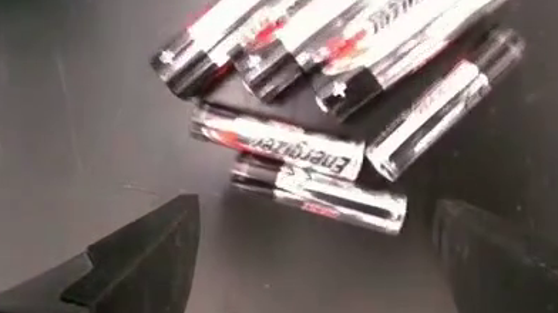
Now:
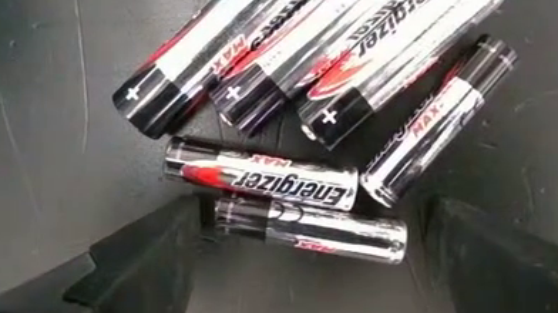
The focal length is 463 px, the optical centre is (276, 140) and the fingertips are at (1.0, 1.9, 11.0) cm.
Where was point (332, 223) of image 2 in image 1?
[337, 191]
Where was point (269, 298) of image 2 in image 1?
[277, 256]
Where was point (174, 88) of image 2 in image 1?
[205, 56]
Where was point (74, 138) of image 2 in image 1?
[118, 95]
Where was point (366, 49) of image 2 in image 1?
[379, 31]
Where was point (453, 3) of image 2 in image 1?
out of view
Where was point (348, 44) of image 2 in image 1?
[363, 26]
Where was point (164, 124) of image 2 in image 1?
[195, 87]
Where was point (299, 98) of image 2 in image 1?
[315, 73]
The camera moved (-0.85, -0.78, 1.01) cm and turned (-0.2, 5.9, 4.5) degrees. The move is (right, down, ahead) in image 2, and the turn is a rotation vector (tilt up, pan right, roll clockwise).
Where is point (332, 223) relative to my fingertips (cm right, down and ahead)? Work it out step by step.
In image 1: (337, 191)
Lens distortion: small
With the camera's turn undone = (337, 191) rotated by (0.2, -5.9, -4.5) degrees = (293, 186)
Shift in x = 293 - 332 = -39 px
Pixels from centre = 293 - 276 = 17 px
Depth = (focal length · move right - pixels from centre · move ahead) / shift = (463 · (-0.85) - 17 · 1.01) / (-39) = (-393.55 - 17.17) / (-39) = -410.72 / (-39) = 10.5 cm
Right of the camera = (x - centre x) · depth / focal length = (332 - 276) · 10.5 / 463 = 1.3 cm
Down from the camera = (y - centre y) · depth / focal length = (223 - 140) · 10.5 / 463 = 1.9 cm
From the fingertips = (right, down, depth) - fingertips = (1.3, 1.9, 10.5) - (1.0, 1.9, 11.0) = (0.3, 0.0, -0.5) cm
Between the fingers? yes
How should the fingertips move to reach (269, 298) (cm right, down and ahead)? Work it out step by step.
In image 1: (277, 256)
Lens distortion: small
With the camera's turn undone = (277, 256) rotated by (0.2, -5.9, -4.5) degrees = (238, 256)
Shift in y = 256 - 298 = -42 px
Pixels from centre = 256 - 140 = 116 px
Depth = (focal length · move down - pixels from centre · move ahead) / shift = (463 · (-0.78) - 116 · 1.01) / (-42) = (-361.14 - 117.16) / (-42) = -478.3 / (-42) = 11.4 cm
Right of the camera = (x - centre x) · depth / focal length = (269 - 276) · 11.4 / 463 = -0.2 cm
Down from the camera = (y - centre y) · depth / focal length = (298 - 140) · 11.4 / 463 = 3.9 cm
From the fingertips = (right, down, depth) - fingertips = (-0.2, 3.9, 11.4) - (1.0, 1.9, 11.0) = (-1.2, 2.0, 0.4) cm
Between the fingers? no
